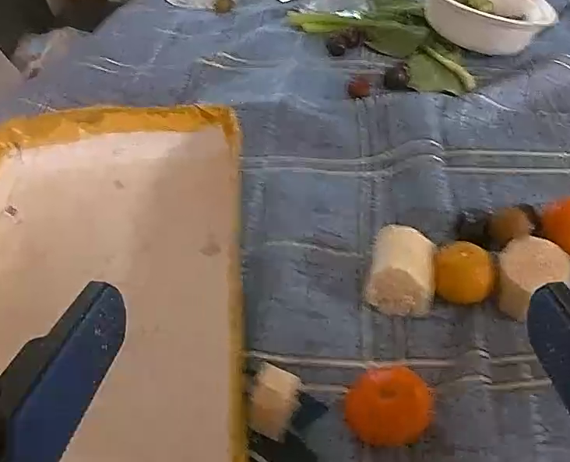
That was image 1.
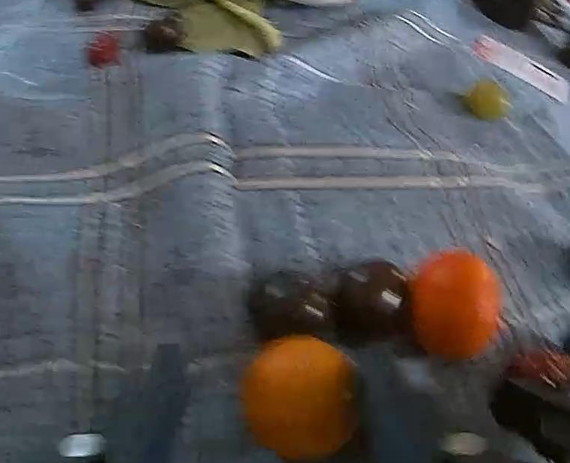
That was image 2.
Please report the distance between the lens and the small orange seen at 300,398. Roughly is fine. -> approx. 4 inches
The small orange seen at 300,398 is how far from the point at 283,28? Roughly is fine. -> approx. 9 inches
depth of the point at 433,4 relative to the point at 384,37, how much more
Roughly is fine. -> approx. 3 inches
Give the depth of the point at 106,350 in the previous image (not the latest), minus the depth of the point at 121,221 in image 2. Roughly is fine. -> -2 inches
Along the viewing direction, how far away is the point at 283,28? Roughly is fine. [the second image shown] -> approx. 11 inches
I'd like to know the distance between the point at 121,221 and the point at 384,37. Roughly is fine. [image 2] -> approx. 9 inches
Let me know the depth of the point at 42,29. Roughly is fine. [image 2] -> approx. 9 inches
